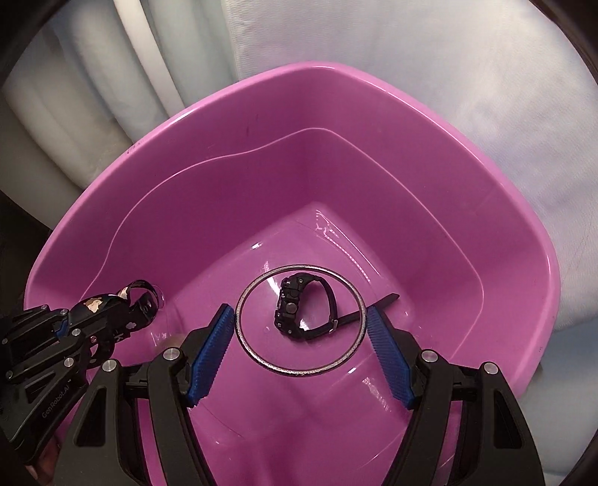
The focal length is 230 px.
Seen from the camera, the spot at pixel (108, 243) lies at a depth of 14.7 cm.
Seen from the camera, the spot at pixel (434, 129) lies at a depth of 10.7 cm.
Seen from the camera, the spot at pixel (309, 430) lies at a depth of 20.6 cm.
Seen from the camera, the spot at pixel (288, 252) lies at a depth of 27.9 cm.
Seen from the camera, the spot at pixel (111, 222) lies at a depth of 13.8 cm.
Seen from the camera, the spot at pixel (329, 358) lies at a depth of 23.3 cm.
